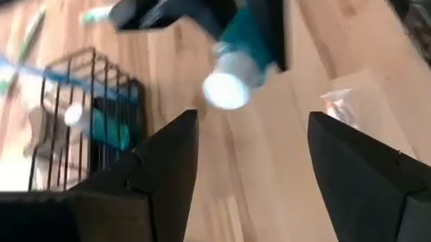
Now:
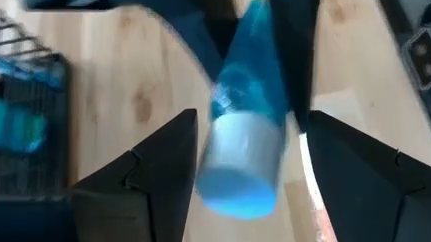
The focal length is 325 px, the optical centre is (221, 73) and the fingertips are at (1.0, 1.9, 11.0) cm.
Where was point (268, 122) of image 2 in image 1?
[250, 57]
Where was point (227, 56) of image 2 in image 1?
[225, 28]
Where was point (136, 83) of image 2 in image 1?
[192, 92]
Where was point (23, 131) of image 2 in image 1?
[116, 134]
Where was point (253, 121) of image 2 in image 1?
[240, 55]
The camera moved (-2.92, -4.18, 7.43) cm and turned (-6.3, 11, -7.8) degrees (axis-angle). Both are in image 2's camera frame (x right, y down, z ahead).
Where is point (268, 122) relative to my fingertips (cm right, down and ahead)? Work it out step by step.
Match in image 1: (250, 57)
Lens distortion: small
Without the rotation = (250, 57) rotated by (6.3, -11, 7.8) degrees = (192, 21)
Disparity in y = 21 - 122 = -101 px
Pixels from centre = 21 - 73 = -52 px
Depth = (focal length * move down - pixels from centre * move ahead) / disparity = (325 * (-4.18) - (-52) * 7.43) / (-101) = (-1358.5 - (-386.36)) / (-101) = -972.14 / (-101) = 9.6 cm
Right of the camera = (x - centre x) * depth / focal length = (268 - 221) * 9.6 / 325 = 1.4 cm
Down from the camera = (y - centre y) * depth / focal length = (122 - 73) * 9.6 / 325 = 1.4 cm
Offset = (right, down, depth) - fingertips = (1.4, 1.4, 9.6) - (1.0, 1.9, 11.0) = (0.4, -0.5, -1.4) cm
Would closing now pinch that exact spot? yes
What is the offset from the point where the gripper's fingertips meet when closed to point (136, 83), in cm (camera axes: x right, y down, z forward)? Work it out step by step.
Match in image 1: (192, 92)
Lens distortion: small
Without the rotation = (192, 92) rotated by (6.3, -11, 7.8) degrees = (127, 48)
Disparity in y = 48 - 83 = -35 px
Pixels from centre = 48 - 73 = -25 px
Depth = (focal length * move down - pixels from centre * move ahead) / disparity = (325 * (-4.18) - (-25) * 7.43) / (-35) = (-1358.5 - (-185.75)) / (-35) = -1172.75 / (-35) = 33.5 cm
Right of the camera = (x - centre x) * depth / focal length = (136 - 221) * 33.5 / 325 = -8.8 cm
Down from the camera = (y - centre y) * depth / focal length = (83 - 73) * 33.5 / 325 = 1.0 cm
Offset = (right, down, depth) - fingertips = (-8.8, 1.0, 33.5) - (1.0, 1.9, 11.0) = (-9.8, -0.9, 22.5) cm
Would closing now pinch that exact spot? no
